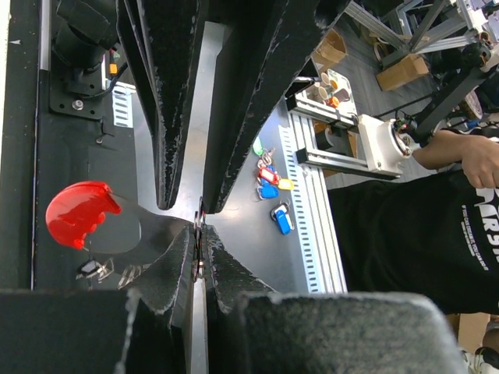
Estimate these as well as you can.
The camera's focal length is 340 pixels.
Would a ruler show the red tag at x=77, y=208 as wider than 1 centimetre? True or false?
true

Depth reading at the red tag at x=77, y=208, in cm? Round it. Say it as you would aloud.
sixteen centimetres

